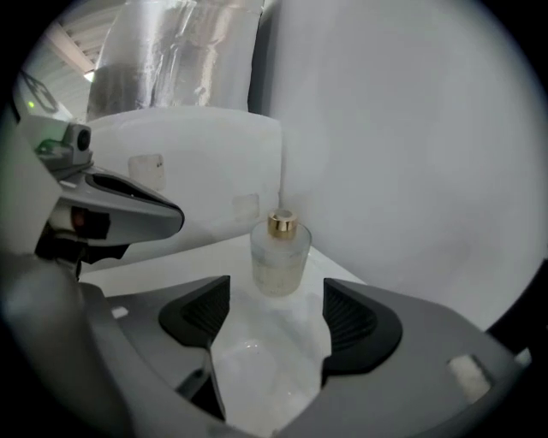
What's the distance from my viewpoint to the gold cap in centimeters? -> Roughly 11.5 centimetres
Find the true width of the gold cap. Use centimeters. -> Roughly 2.7 centimetres
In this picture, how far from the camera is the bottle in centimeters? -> Roughly 11.7 centimetres
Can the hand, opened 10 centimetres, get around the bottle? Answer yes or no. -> Yes
